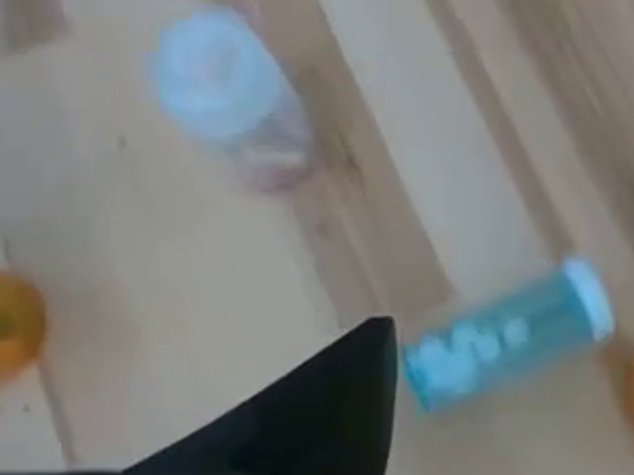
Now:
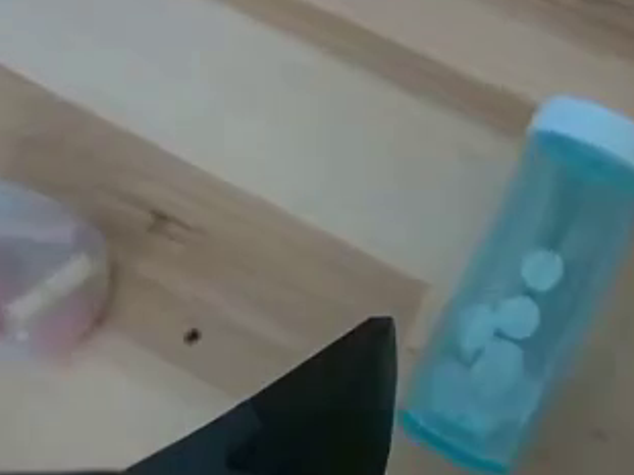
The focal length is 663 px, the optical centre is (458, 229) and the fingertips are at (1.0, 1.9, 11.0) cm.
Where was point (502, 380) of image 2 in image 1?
[458, 366]
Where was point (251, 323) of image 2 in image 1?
[357, 247]
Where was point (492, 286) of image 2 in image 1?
[486, 318]
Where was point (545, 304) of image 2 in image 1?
[505, 351]
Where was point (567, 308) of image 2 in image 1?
[515, 360]
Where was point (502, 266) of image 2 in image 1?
[498, 318]
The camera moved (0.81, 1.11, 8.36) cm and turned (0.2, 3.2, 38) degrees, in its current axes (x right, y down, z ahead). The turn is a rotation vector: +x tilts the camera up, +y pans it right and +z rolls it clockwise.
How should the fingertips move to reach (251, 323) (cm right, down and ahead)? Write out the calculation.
Match in image 1: (357, 247)
Lens distortion: small
Without the rotation = (357, 247) rotated by (-0.2, -3.2, -38) degrees = (355, 320)
Parallax in x = 355 - 251 = 104 px
Pixels from centre = 355 - 458 = -103 px
Depth = (focal length · move right - pixels from centre · move ahead) / parallax = (663 · 0.81 - (-103) · 8.36) / 104 = (537.03 - (-861.08)) / 104 = 1398.11 / 104 = 13.4 cm
Right of the camera = (x - centre x) · depth / focal length = (251 - 458) · 13.4 / 663 = -4.2 cm
Down from the camera = (y - centre y) · depth / focal length = (323 - 229) · 13.4 / 663 = 1.9 cm
Offset = (right, down, depth) - fingertips = (-4.2, 1.9, 13.4) - (1.0, 1.9, 11.0) = (-5.2, 0.0, 2.4) cm
Would the fingertips close on that exact spot? no
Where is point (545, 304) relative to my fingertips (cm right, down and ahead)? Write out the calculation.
Match in image 1: (505, 351)
Lens distortion: small
Without the rotation = (505, 351) rotated by (-0.2, -3.2, -38) degrees = (536, 310)
Parallax in x = 536 - 545 = -9 px, too small to triangulate
Estimated depth ≈ 11.5 cm
Right of the camera = (x - centre x) · depth / focal length = (545 - 458) · 11.5 / 663 = 1.5 cm
Down from the camera = (y - centre y) · depth / focal length = (304 - 229) · 11.5 / 663 = 1.3 cm
Offset = (right, down, depth) - fingertips = (1.5, 1.3, 11.5) - (1.0, 1.9, 11.0) = (0.5, -0.6, 0.5) cm
Would the fingertips close on that exact spot? maybe
